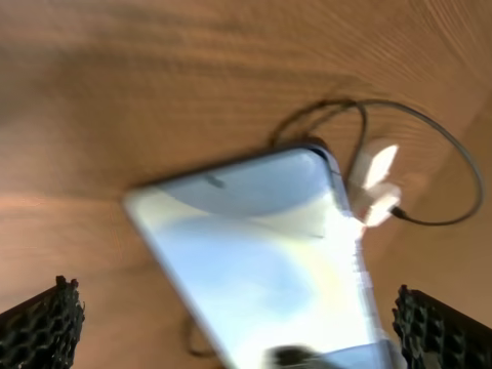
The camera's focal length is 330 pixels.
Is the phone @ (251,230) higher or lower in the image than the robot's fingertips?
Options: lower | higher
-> higher
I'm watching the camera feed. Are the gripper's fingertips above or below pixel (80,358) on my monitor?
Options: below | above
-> above
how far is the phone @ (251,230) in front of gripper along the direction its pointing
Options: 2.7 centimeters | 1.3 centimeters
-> 2.7 centimeters
